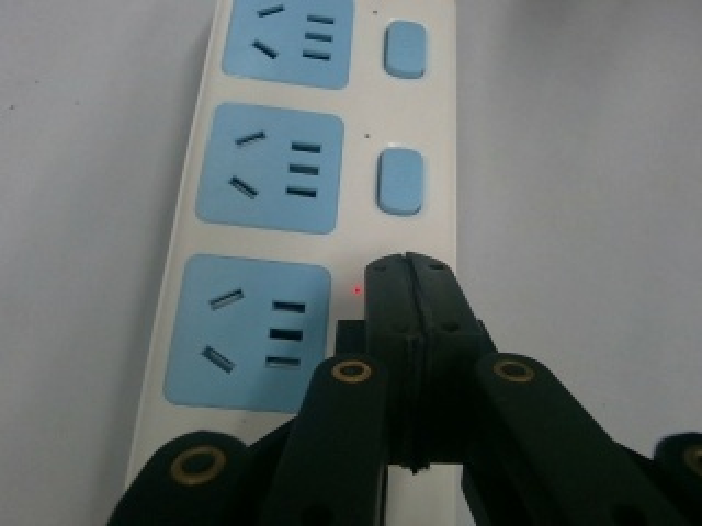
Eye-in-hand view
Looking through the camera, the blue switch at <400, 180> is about 4.8 inches away.
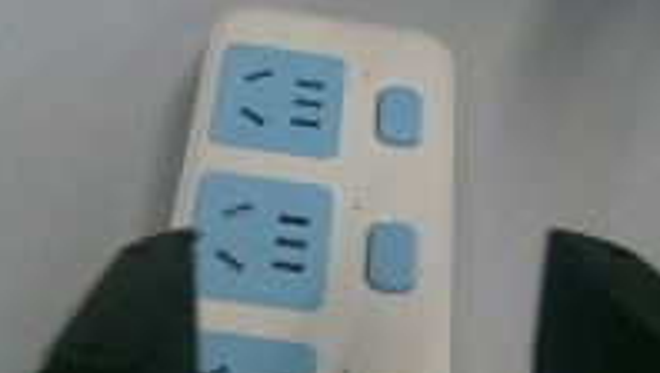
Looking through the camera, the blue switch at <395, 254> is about 7.0 inches away.
